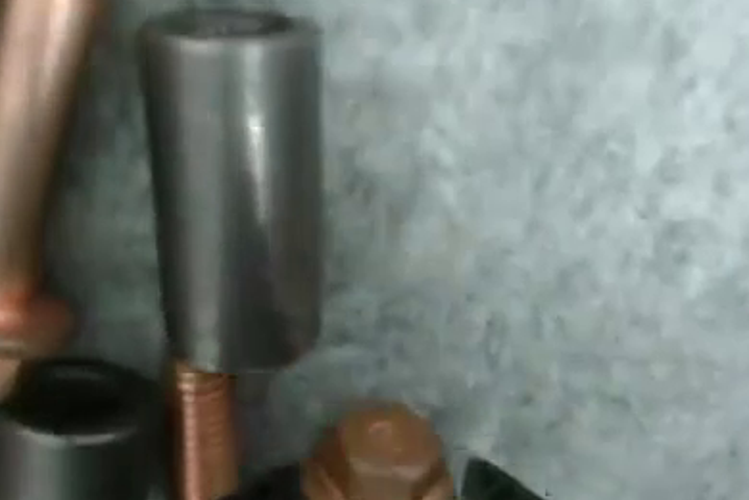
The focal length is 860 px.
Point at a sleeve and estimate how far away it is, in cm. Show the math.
Position in the image: (235, 187)
Endpoints: (151, 192), (324, 189)
Apparent size = √((324 − 151)² + (192 − 189)²) = 173 px
True size ≈ 1.8 cm
Depth = focal length × true size / apparent size = 860 × 1.8 / 173 = 8.9 cm
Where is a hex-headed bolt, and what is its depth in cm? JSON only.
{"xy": [375, 475], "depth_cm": 10.5}
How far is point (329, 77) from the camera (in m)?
0.097
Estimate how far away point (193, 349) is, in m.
0.094
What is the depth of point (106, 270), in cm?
10.4
